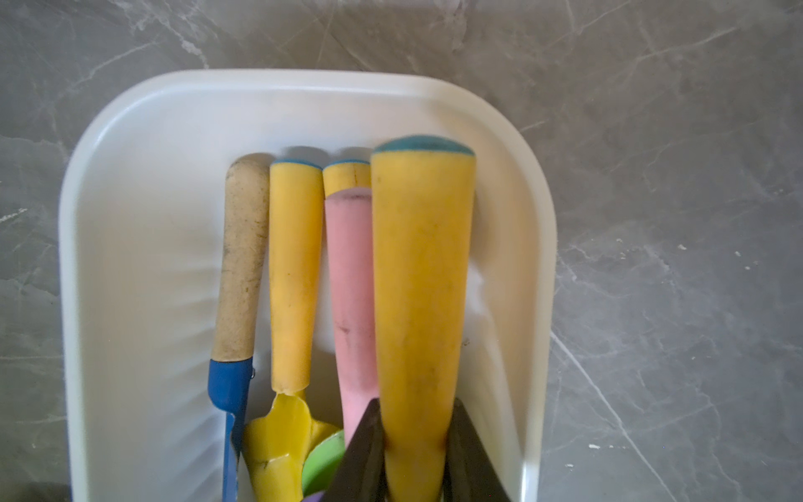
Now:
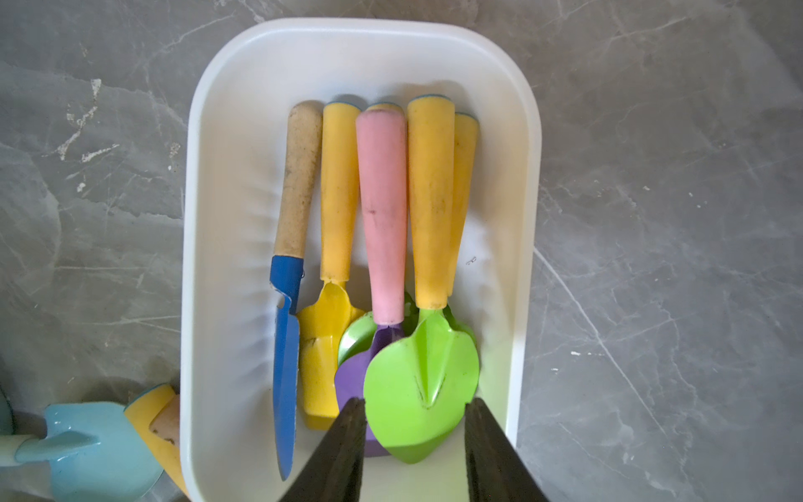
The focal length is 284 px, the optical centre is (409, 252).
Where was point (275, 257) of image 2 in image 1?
[212, 363]
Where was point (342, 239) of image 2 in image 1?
[299, 337]
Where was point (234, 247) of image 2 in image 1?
[158, 358]
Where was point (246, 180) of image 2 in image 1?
[171, 268]
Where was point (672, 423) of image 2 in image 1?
out of view
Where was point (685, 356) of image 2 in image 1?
[728, 447]
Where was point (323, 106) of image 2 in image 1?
[269, 162]
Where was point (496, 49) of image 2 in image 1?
[489, 109]
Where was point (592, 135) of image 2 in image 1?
[614, 183]
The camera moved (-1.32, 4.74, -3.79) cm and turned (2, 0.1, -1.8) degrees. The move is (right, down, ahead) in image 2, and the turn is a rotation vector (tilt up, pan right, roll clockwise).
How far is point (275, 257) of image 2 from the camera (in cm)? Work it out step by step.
In image 1: (212, 363)
Lens distortion: small
With the camera's turn undone = (212, 363) rotated by (-2, -0.1, 1.8) degrees = (205, 368)
Shift in y = 368 - 257 = 111 px
Pixels from centre = 368 - 252 = 116 px
Depth = (focal length * move down - pixels from centre * move ahead) / shift = (284 * 4.74 - 116 * (-3.79)) / 111 = (1346.16 - (-439.64)) / 111 = 1785.8 / 111 = 16.1 cm
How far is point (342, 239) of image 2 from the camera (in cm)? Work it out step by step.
In image 1: (299, 337)
Lens distortion: small
With the camera's turn undone = (299, 337) rotated by (-2, -0.1, 1.8) degrees = (294, 344)
Shift in y = 344 - 239 = 105 px
Pixels from centre = 344 - 252 = 92 px
Depth = (focal length * move down - pixels from centre * move ahead) / shift = (284 * 4.74 - 92 * (-3.79)) / 105 = (1346.16 - (-348.68)) / 105 = 1694.84 / 105 = 16.1 cm
